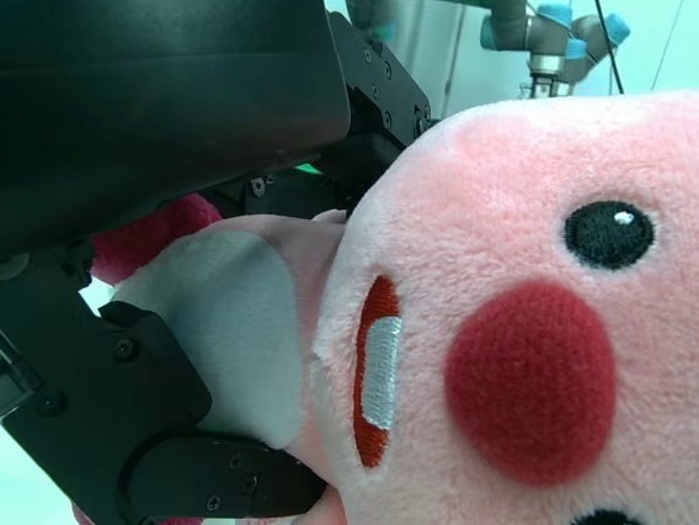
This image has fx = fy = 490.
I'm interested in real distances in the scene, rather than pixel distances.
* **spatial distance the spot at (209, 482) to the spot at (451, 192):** 7 centimeters.
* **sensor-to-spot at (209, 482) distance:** 9 centimeters.
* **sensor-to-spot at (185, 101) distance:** 6 centimeters.
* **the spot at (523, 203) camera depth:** 7 centimeters.
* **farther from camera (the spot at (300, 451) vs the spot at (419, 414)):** The spot at (300, 451).
